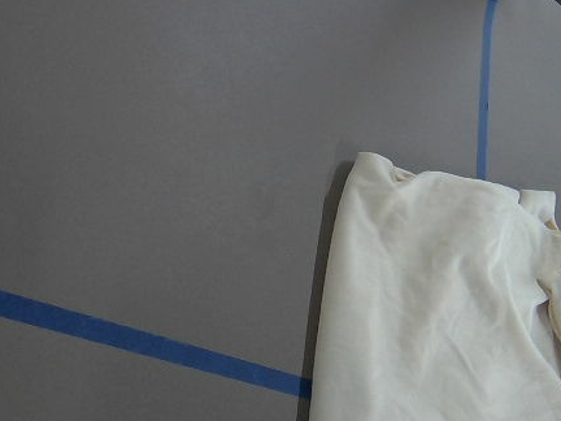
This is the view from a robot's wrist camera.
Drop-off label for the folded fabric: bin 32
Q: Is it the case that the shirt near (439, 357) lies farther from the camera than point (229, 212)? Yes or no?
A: Yes
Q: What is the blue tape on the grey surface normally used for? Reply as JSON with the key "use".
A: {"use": "marking lines or masking areas"}
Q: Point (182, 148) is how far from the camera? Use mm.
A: 299 millimetres
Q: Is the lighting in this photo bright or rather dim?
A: Rather dim
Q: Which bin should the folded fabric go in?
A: Bin 32
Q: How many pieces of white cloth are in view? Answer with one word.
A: One
